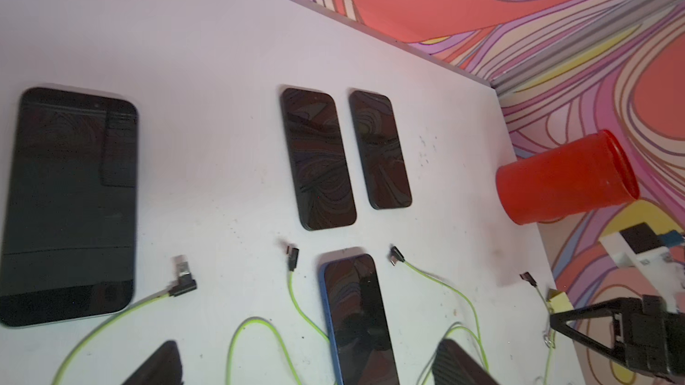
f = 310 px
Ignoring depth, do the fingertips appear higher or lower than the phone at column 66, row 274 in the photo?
lower
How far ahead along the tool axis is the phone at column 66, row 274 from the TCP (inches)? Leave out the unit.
3.5
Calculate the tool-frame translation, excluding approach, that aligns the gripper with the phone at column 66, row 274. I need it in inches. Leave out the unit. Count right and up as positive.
-6.0, -1.9
